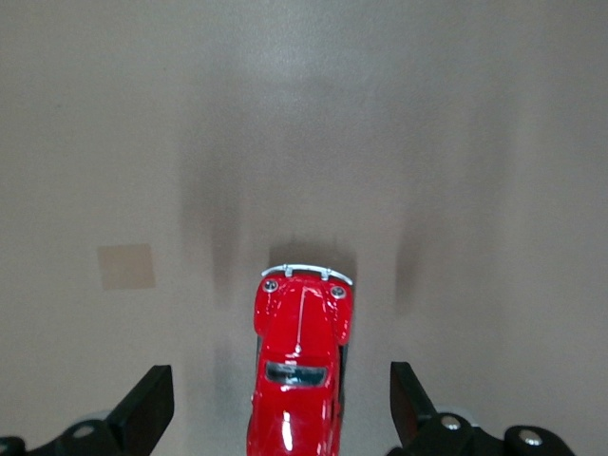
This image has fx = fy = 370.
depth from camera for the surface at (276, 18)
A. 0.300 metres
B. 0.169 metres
B
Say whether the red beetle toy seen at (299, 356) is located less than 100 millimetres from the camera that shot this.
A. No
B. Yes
A
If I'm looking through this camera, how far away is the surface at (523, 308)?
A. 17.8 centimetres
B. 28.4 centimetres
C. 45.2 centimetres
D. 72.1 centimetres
A
